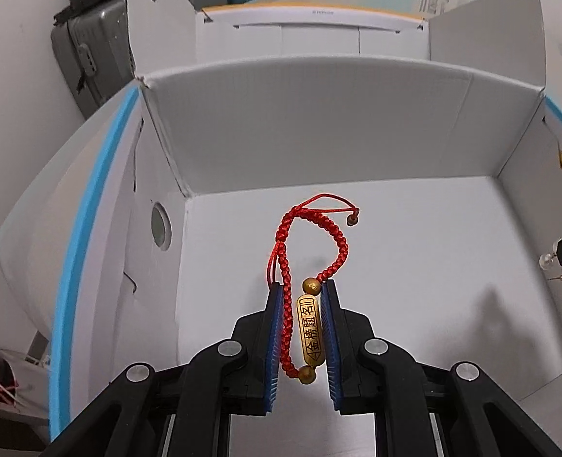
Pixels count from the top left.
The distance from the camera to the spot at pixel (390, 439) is 4.5 cm.
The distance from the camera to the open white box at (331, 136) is 21.4 cm.
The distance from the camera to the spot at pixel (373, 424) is 15.4 cm.
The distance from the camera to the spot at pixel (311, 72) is 16.9 cm.
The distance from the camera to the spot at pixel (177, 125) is 19.1 cm.
